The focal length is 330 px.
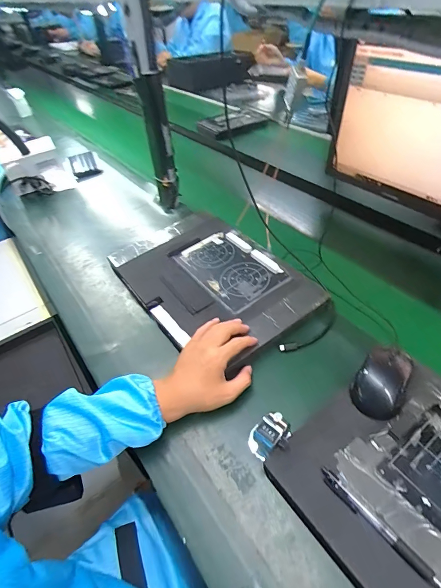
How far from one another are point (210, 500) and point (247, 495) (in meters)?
0.044

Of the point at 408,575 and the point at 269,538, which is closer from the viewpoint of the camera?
the point at 408,575

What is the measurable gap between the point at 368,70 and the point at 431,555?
78.0 cm

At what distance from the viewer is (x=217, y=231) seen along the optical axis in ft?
2.298

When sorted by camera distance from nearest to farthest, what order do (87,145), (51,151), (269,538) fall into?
(269,538)
(51,151)
(87,145)

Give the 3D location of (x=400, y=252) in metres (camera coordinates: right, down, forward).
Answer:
(0.418, -0.097, 0.764)

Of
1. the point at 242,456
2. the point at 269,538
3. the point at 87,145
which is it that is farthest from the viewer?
the point at 87,145

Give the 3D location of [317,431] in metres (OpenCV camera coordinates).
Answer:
(0.122, 0.172, 0.412)

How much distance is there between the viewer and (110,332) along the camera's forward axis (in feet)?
1.889

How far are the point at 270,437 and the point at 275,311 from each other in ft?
0.689

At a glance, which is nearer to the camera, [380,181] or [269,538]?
[269,538]

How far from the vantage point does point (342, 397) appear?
43.9 centimetres

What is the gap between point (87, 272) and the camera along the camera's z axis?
2.260 feet

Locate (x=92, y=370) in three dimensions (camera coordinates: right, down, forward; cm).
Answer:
(-20.7, 12.4, 53.2)

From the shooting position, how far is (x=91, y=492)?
702mm

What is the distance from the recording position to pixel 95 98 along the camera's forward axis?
4.882ft

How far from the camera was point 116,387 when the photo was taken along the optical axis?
1.497 ft

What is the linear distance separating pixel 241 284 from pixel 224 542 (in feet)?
1.225

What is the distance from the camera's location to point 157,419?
0.415 meters

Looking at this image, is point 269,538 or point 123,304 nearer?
point 269,538

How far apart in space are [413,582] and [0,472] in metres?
0.417

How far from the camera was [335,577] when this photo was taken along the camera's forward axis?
343 mm

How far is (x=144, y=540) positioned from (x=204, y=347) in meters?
0.323
